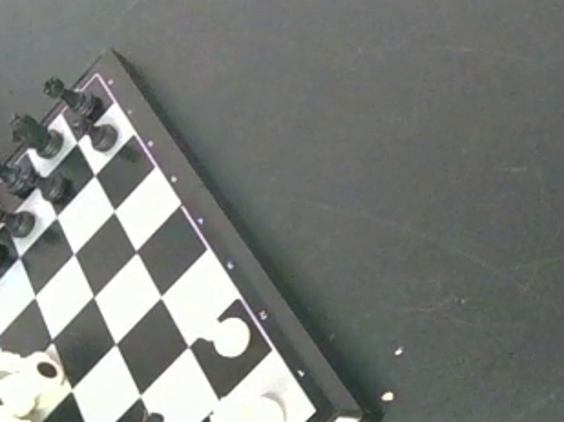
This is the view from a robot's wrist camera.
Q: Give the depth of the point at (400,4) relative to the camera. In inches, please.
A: That's 13.3 in.
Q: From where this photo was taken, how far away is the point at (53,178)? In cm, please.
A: The camera is 40.3 cm from the point at (53,178).
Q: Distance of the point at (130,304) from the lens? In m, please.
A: Maybe 0.343 m.
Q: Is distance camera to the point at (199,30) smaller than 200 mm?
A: no
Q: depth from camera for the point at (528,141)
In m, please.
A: About 0.274 m from the camera.
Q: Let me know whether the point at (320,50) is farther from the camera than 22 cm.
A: yes
